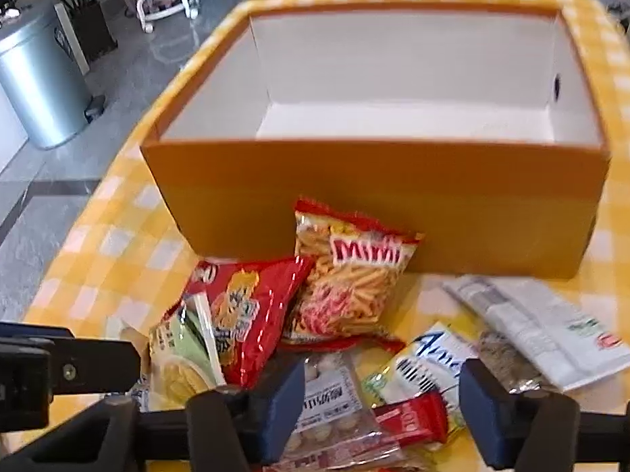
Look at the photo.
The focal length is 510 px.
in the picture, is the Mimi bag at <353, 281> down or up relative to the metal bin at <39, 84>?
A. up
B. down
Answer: B.
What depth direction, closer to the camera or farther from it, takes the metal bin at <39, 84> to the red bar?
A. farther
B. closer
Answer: B.
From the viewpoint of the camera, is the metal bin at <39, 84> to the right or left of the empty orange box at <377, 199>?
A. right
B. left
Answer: B.
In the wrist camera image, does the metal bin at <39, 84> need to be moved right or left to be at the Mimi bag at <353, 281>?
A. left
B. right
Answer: B.
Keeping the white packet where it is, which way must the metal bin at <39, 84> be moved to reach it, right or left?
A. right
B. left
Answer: A.
